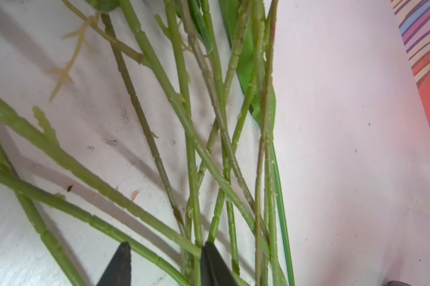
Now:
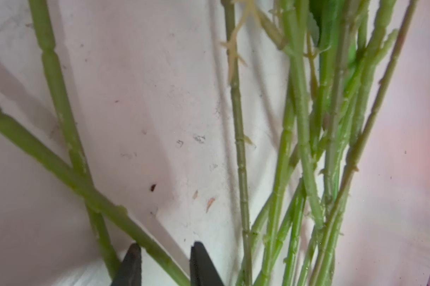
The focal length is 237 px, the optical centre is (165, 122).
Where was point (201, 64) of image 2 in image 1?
[99, 81]
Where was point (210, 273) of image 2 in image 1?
on the gripper
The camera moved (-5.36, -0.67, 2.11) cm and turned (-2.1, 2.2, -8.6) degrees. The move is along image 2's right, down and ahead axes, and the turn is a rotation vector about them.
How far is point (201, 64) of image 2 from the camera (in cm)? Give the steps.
Same point in image 1: (99, 81)
Lens distortion: small
With the camera's turn undone = (99, 81) rotated by (2.1, -2.2, 8.6) degrees = (96, 61)
Shift in x = 96 - 201 = -105 px
Pixels from centre = 96 - 165 = -69 px
Depth = (focal length * move right - pixels from centre * move ahead) / shift = (237 * (-5.36) - (-69) * 2.11) / (-105) = (-1270.32 - (-145.59)) / (-105) = -1124.73 / (-105) = 10.7 cm
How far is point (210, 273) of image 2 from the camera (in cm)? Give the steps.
Same point in image 1: it moves with the camera, so can't triangulate
Estimated depth ≈ 7.5 cm
